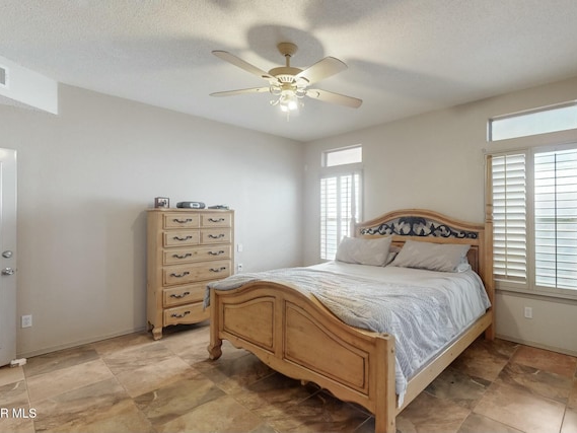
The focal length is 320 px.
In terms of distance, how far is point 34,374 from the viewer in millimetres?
2782

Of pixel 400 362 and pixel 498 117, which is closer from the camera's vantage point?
pixel 400 362

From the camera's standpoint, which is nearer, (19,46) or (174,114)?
(19,46)

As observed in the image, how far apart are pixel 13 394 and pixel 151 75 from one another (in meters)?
2.96

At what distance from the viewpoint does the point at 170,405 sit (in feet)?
7.64

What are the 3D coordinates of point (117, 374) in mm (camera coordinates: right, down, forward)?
(-1508, 1391, 2779)

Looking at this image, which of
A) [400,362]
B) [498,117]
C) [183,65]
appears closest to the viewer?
[400,362]

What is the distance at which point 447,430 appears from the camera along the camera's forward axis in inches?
80.6

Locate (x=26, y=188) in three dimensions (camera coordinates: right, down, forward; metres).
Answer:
(-2.58, -0.28, 3.11)

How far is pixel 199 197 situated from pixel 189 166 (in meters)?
0.43

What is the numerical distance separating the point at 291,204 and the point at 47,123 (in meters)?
3.53

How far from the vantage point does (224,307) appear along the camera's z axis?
303 centimetres

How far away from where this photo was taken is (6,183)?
2.94 m

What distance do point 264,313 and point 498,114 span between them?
341 cm

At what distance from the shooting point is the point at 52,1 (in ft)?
6.77

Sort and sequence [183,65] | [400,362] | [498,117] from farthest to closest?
1. [498,117]
2. [183,65]
3. [400,362]

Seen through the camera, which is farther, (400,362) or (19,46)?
(19,46)

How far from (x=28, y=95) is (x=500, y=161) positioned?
16.2ft

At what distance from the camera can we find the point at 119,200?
3.69 metres

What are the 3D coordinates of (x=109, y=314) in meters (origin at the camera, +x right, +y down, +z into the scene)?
(-2.05, 1.12, 3.61)

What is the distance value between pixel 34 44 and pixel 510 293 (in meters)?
5.13

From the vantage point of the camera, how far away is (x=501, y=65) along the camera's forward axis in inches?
113

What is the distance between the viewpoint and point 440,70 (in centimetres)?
297
